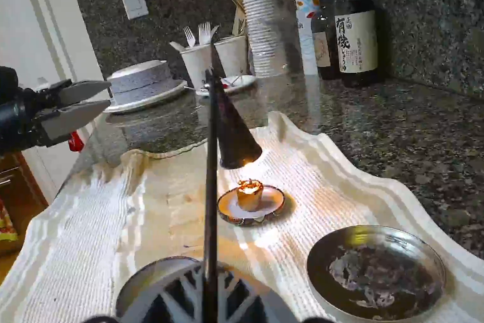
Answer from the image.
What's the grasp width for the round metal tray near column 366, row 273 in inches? 3 inches
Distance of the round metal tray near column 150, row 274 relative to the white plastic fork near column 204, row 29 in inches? 36 inches
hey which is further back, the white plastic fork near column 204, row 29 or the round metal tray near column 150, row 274 the white plastic fork
